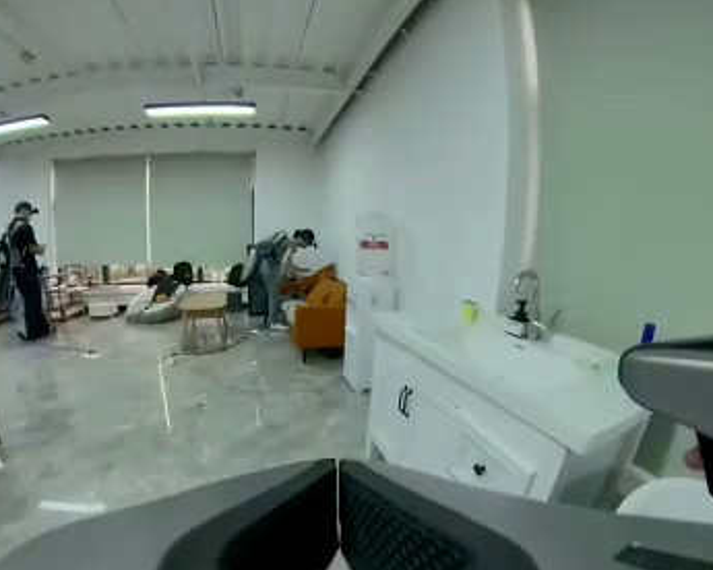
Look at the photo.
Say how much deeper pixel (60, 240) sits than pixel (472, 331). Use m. 2.49
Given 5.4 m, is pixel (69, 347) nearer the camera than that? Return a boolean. True
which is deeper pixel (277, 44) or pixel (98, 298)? pixel (98, 298)
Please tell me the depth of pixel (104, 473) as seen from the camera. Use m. 1.15
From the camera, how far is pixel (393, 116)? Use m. 2.44
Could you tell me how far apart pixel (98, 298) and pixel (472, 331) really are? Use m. 5.55
